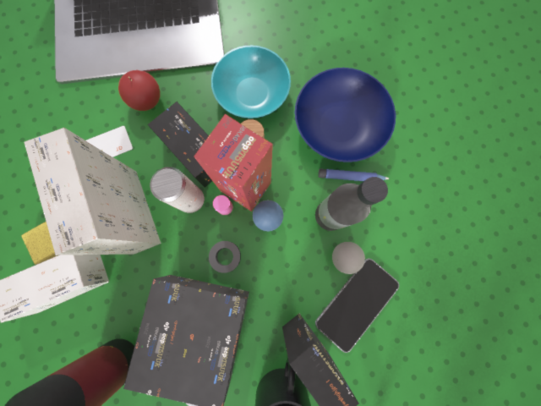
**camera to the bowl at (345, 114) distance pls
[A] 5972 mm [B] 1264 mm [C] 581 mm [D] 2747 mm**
C

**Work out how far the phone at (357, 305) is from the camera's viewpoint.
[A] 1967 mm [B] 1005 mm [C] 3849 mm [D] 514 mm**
D

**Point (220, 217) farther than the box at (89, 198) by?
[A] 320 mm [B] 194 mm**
B

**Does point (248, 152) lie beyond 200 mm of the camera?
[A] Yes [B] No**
A

